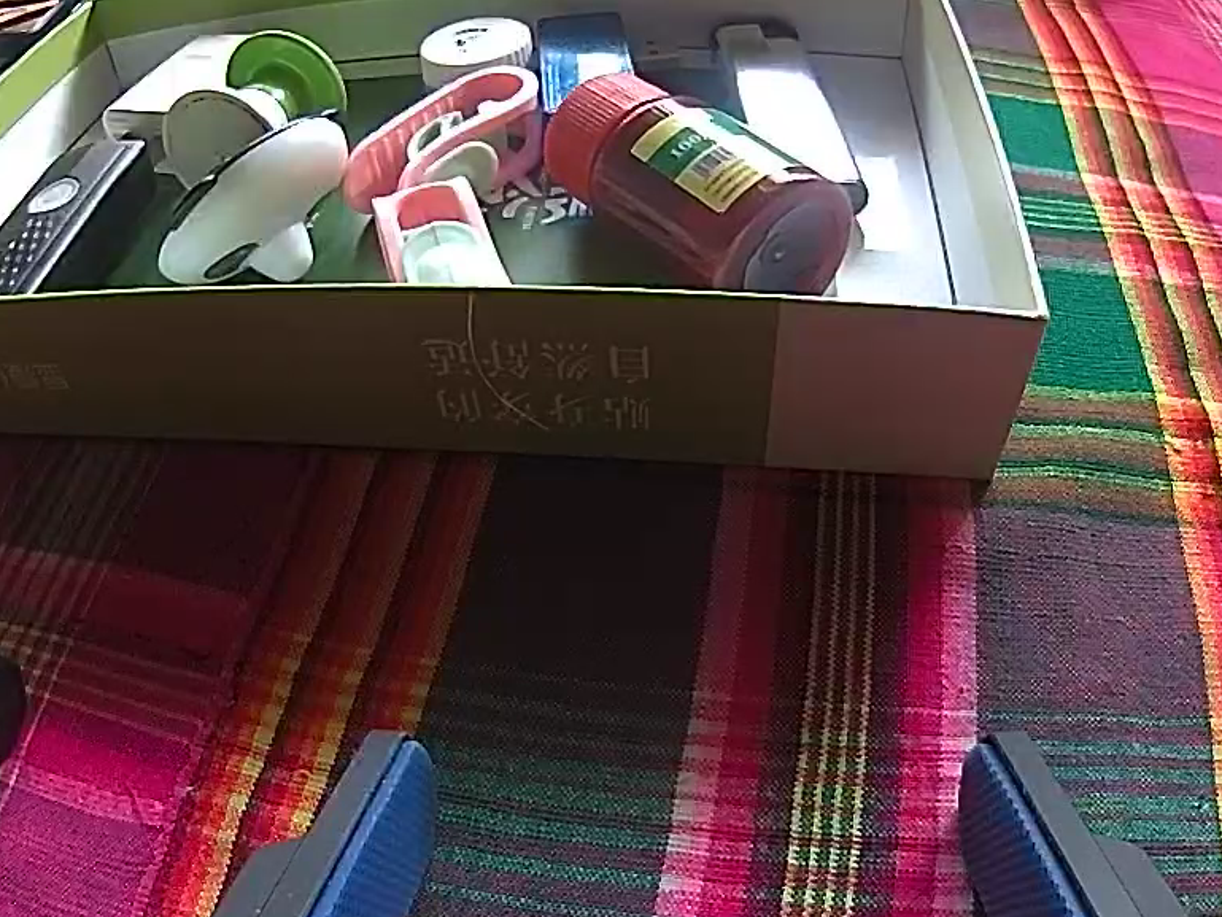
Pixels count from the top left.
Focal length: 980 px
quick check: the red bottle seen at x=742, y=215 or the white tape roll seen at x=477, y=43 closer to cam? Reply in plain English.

Checking the red bottle seen at x=742, y=215 against the white tape roll seen at x=477, y=43, the one with less depth is the red bottle.

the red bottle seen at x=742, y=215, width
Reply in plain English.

The red bottle seen at x=742, y=215 measures 2.6cm across.

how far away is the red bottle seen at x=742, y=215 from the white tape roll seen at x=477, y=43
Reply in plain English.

Between the white tape roll seen at x=477, y=43 and the red bottle seen at x=742, y=215, the distance is 10.6cm.

